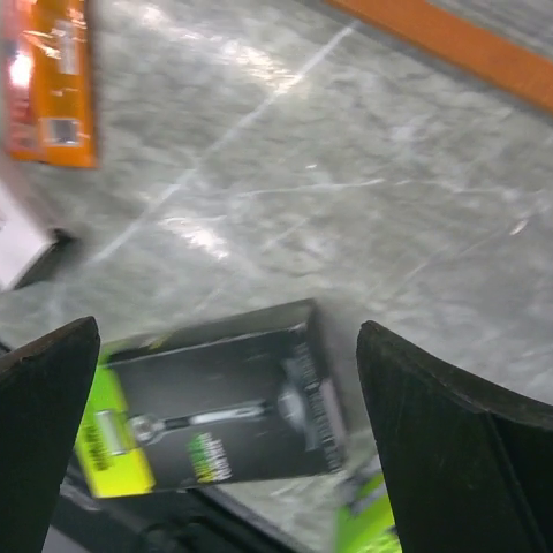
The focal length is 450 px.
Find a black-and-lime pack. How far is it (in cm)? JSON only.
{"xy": [227, 400], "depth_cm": 28.0}
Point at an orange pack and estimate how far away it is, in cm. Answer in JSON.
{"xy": [45, 69], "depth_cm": 30.5}
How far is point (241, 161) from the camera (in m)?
0.300
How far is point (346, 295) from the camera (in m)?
0.301
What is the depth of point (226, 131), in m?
0.299
